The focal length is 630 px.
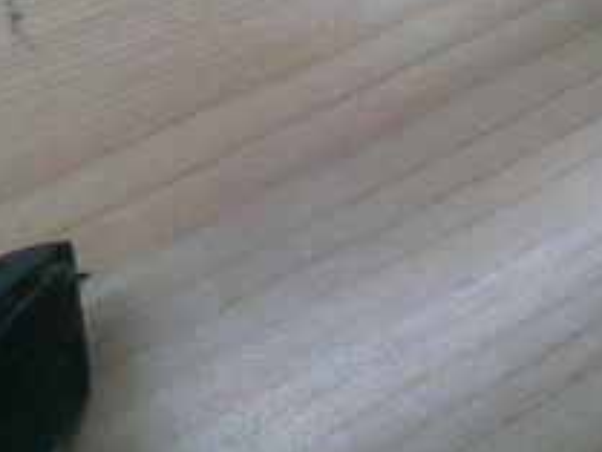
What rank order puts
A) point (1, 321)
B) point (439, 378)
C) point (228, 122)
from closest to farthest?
point (1, 321) → point (439, 378) → point (228, 122)

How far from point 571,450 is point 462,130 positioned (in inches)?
2.25

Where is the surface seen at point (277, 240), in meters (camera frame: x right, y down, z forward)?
(-0.004, 0.002, 0.106)

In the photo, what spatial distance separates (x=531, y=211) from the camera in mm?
107

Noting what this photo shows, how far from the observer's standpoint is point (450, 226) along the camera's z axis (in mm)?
106

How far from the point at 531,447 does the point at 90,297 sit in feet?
0.237

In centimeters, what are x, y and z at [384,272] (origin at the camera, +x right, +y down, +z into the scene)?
(1.4, 0.8, 10.3)

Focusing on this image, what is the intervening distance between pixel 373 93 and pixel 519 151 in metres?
0.029

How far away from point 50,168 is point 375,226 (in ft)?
0.196

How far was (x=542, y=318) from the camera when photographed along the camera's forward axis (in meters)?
0.098

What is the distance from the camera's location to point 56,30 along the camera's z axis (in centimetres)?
13.0

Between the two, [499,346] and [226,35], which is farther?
[226,35]

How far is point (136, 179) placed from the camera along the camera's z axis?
0.370ft

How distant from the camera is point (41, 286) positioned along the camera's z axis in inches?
2.92

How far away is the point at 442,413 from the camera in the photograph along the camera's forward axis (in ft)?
0.304

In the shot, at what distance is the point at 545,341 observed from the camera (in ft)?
0.317

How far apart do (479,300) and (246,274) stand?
0.038 meters

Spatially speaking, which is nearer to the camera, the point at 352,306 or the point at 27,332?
the point at 27,332

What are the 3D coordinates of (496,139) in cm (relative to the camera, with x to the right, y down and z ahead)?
(3.6, -1.6, 11.4)

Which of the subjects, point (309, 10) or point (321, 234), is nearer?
point (321, 234)

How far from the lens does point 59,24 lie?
5.14 inches

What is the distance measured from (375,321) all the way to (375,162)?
0.097ft

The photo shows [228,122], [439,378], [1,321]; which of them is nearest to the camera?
[1,321]
